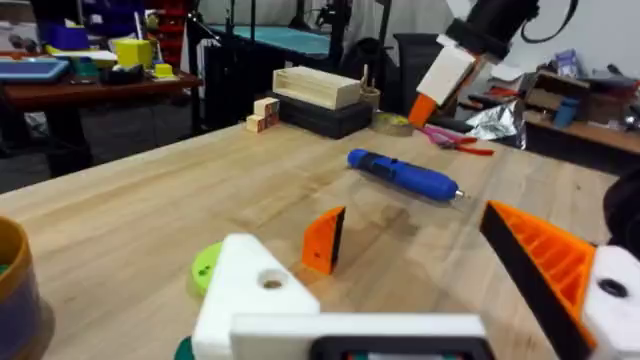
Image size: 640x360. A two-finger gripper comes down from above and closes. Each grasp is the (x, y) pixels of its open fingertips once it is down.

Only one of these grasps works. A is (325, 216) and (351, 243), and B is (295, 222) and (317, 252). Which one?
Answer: A

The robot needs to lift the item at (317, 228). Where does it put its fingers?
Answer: [[305, 214], [347, 243]]

